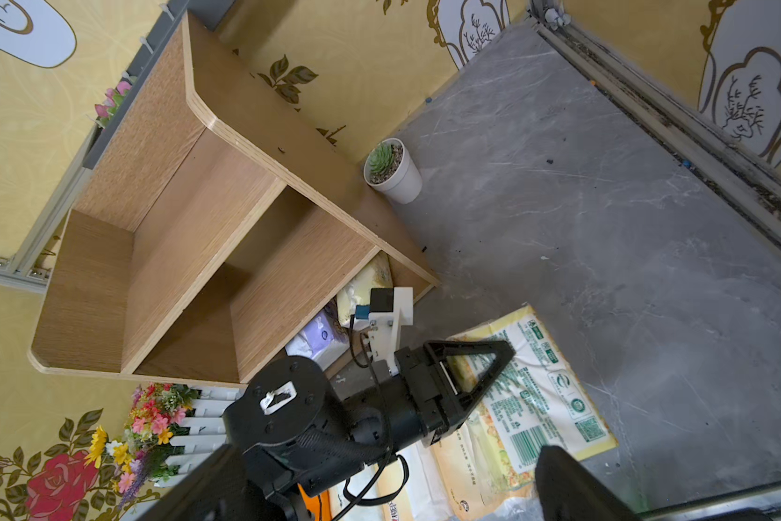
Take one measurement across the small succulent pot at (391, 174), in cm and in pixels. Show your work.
True span ≈ 11.3 cm
Opposite edges: (375, 148), (410, 201)
Span in the image = √((410 − 375)² + (201 − 148)²) = 64 px
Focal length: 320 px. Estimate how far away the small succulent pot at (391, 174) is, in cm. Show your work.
Depth = focal length × true span / span in the image = 320 × 11.3 / 64 = 56.5 cm
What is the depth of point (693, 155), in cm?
39.4
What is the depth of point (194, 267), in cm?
33.8
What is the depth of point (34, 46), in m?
0.485
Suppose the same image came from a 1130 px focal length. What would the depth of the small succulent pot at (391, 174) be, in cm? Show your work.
Depth = focal length × true span / span in the image = 1130 × 11.3 / 64 = 199.5 cm
